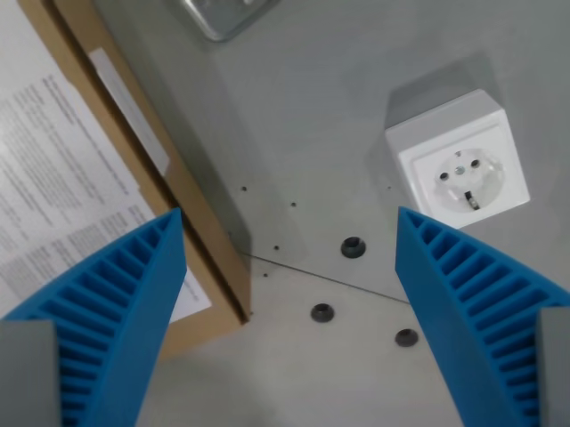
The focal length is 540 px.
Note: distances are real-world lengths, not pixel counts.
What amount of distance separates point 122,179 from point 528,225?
274 millimetres

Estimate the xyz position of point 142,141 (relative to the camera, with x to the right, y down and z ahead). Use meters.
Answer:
(-0.079, -0.042, 0.294)

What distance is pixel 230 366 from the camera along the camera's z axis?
439mm

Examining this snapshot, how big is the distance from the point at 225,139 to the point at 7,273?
15.7 centimetres

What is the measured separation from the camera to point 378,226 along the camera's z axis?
381 millimetres

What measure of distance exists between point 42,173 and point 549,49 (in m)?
0.31

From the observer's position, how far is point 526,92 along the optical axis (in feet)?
1.11

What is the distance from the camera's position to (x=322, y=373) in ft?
1.45

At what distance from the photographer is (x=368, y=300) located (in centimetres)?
40.9

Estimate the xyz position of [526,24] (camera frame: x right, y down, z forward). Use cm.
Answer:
(14.1, -11.5, 32.1)

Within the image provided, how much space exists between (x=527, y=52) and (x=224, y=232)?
0.739ft

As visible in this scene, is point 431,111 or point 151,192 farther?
point 431,111

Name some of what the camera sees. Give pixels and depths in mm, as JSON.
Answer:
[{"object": "brown cardboard box", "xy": [191, 222], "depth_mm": 316}, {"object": "white socket", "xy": [459, 165], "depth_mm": 323}]

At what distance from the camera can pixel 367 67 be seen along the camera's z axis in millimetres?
332

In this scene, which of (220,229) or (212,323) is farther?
(220,229)

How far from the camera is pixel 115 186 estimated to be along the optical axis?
303 millimetres

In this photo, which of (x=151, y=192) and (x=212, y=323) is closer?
(x=151, y=192)

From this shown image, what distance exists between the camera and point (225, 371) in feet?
1.45
